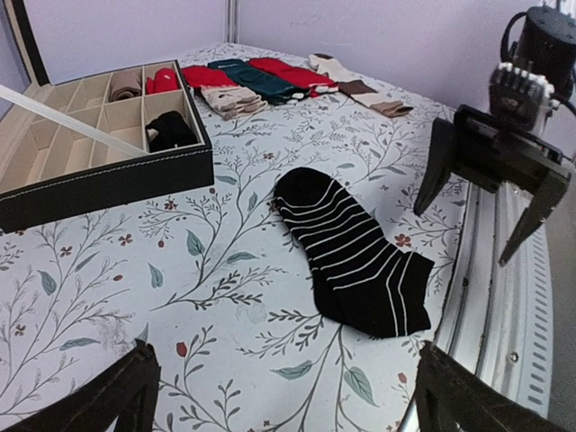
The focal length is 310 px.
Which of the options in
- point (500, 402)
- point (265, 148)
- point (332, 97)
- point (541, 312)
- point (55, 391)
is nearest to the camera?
point (500, 402)

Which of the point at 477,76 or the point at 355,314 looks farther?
the point at 477,76

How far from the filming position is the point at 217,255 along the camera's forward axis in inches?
10.00

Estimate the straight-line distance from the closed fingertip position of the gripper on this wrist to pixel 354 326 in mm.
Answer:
127

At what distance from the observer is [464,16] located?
1.623 ft

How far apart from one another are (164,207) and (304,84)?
0.368 meters

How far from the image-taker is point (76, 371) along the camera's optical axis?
16.2 centimetres

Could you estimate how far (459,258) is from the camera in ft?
0.891

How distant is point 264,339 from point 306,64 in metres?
0.649

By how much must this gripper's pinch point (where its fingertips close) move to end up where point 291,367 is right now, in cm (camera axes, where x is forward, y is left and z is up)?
(9.6, -0.4, -5.3)

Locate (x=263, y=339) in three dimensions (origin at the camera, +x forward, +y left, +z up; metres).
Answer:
(0.203, 0.016, -0.090)

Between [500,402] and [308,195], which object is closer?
[500,402]

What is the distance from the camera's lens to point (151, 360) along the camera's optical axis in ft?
0.295

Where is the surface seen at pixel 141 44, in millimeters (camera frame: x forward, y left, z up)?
(602, 342, 399)

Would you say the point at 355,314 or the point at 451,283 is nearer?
the point at 355,314

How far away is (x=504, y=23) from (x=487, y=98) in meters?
0.183

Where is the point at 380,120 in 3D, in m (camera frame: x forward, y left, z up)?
(0.478, -0.157, 0.153)

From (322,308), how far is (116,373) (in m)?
0.173

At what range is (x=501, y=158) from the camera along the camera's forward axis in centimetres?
20.1

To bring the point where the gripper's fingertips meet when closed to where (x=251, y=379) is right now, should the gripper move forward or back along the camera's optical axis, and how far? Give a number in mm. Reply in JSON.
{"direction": "forward", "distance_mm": 87}

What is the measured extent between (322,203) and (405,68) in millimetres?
538

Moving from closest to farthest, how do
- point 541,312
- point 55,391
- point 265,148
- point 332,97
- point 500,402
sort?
point 500,402 → point 55,391 → point 541,312 → point 265,148 → point 332,97

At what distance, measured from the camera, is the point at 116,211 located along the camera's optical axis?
0.914 feet

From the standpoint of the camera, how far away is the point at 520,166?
0.620 feet

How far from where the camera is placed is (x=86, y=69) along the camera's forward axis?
1.668 feet

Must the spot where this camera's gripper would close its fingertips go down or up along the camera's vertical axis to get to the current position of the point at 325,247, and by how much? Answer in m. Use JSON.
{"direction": "up", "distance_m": 0.021}

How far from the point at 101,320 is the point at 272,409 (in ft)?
0.463
